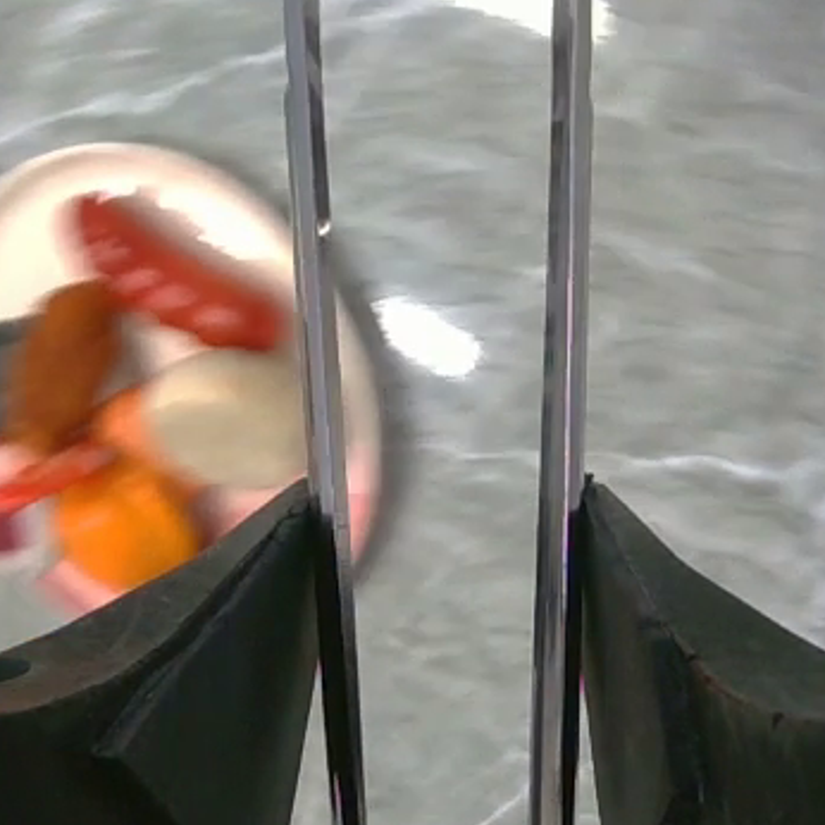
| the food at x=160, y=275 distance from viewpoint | 13.0 inches |
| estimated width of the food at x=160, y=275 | 1.2 inches |
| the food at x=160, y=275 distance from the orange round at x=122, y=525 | 3.8 inches |
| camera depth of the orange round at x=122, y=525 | 13.8 inches |
